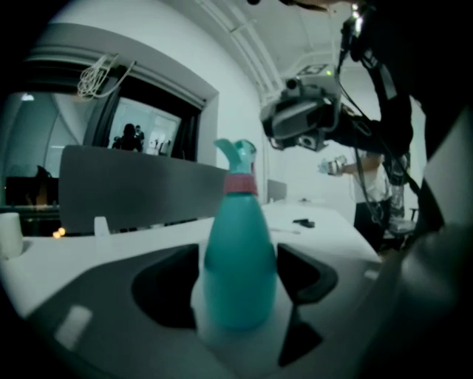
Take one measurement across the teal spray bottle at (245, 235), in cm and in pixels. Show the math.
Physical span ~ 4.5 cm
Opposite edges: (210, 235), (269, 235)
Span in pixels = 269 - 210 = 59 px
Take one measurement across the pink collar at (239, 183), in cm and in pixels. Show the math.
Physical span ~ 2.5 cm
Opposite edges: (225, 183), (255, 184)
Span in pixels = sqrt((255 - 225)**2 + (184 - 183)**2) = 30 px
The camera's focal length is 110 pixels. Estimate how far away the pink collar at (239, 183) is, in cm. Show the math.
Distance from the camera = focal length * physical span / span in pixels = 110 * 2.5 / 30 = 9.2 cm
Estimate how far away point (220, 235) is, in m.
0.077
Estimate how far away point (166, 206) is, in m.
0.352
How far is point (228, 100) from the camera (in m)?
0.927
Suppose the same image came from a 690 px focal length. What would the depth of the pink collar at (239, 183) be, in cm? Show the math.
Distance from the camera = focal length * physical span / span in pixels = 690 * 2.5 / 30 = 57.5 cm
